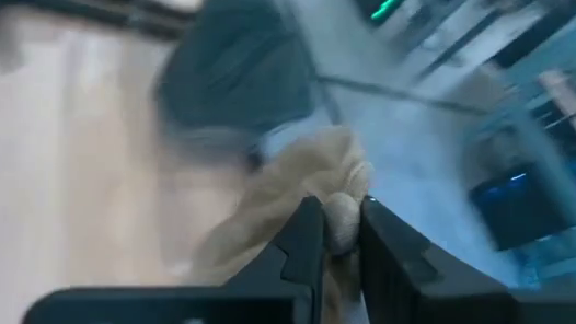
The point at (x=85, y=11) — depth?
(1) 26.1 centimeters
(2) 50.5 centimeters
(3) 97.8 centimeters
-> 2
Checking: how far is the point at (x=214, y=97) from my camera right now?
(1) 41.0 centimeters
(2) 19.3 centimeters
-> 1
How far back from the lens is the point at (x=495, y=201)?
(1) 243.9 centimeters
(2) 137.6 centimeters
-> 1
